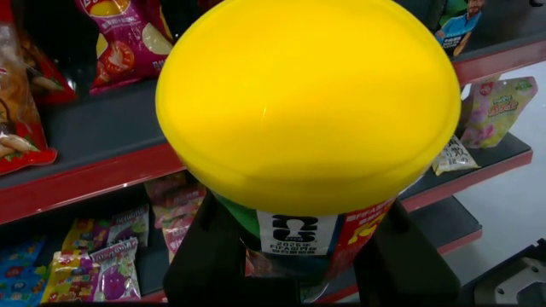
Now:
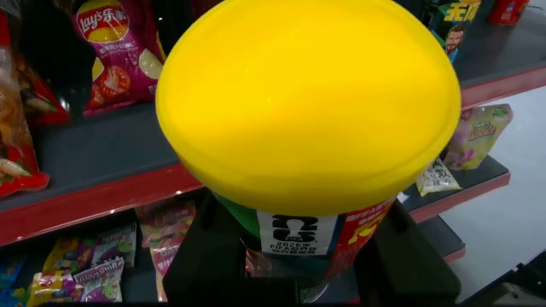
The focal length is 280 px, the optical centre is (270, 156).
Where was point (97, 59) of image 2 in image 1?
[100, 35]
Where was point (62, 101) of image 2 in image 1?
[69, 80]
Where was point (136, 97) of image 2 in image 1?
[141, 74]
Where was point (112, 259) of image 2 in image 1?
[126, 239]
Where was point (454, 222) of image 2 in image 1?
[470, 202]
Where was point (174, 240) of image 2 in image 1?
[185, 221]
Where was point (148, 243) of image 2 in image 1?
[160, 224]
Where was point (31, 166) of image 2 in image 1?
[39, 142]
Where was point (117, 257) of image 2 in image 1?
[131, 238]
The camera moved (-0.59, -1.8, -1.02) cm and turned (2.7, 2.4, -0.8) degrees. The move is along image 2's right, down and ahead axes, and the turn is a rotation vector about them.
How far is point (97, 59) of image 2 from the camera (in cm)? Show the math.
Match in image 1: (100, 35)
Lens distortion: small
With the camera's turn undone = (100, 35) rotated by (-2.7, -2.4, 0.8) degrees = (89, 45)
Parallax in y = 45 − 59 = -14 px
Pixels from centre = 45 − 156 = -111 px
Depth = (focal length × move down − pixels from centre × move ahead) / parallax = (280 × (-1.8) − (-111) × (-1.02)) / (-14) = (-504 − 113.22) / (-14) = -617.22 / (-14) = 44.1 cm
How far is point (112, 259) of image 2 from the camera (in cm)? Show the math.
Match in image 1: (126, 239)
Lens distortion: small
With the camera's turn undone = (126, 239) rotated by (-2.7, -2.4, 0.8) degrees = (107, 253)
Parallax in y = 253 − 259 = -6 px, too small to triangulate
Depth ≈ 67.7 cm
